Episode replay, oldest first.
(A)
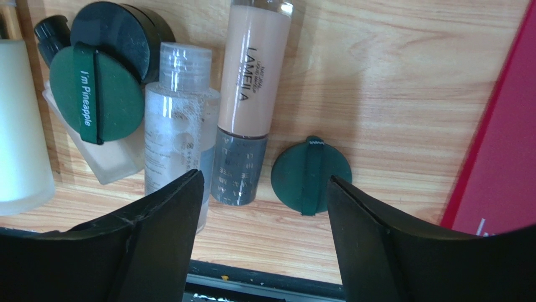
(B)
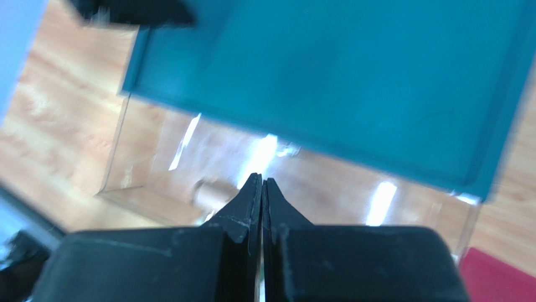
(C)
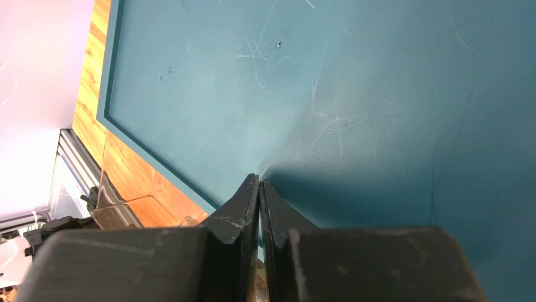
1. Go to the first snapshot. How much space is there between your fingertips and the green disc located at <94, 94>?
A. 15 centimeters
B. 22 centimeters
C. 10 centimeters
C. 10 centimeters
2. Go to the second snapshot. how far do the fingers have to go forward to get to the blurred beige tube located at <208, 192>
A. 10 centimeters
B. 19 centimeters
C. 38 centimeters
A. 10 centimeters
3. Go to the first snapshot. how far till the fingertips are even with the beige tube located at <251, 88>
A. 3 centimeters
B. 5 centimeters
A. 3 centimeters
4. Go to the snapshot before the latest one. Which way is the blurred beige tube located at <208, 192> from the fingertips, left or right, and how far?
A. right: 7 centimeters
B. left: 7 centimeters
B. left: 7 centimeters
